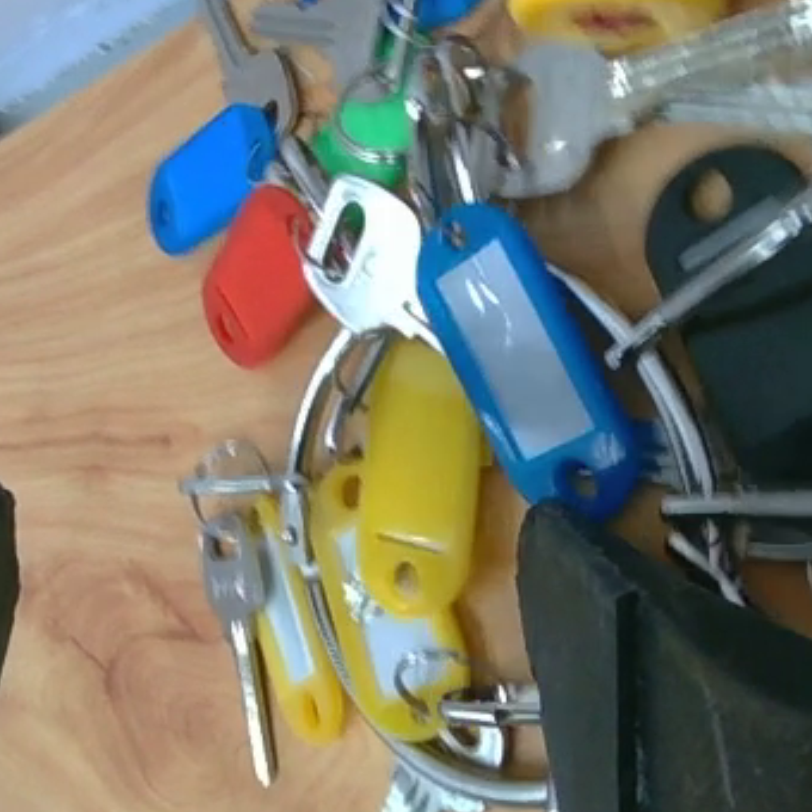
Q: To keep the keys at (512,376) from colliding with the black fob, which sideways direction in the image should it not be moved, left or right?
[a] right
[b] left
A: [a] right
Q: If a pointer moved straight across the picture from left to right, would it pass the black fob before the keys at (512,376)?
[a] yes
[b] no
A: [b] no
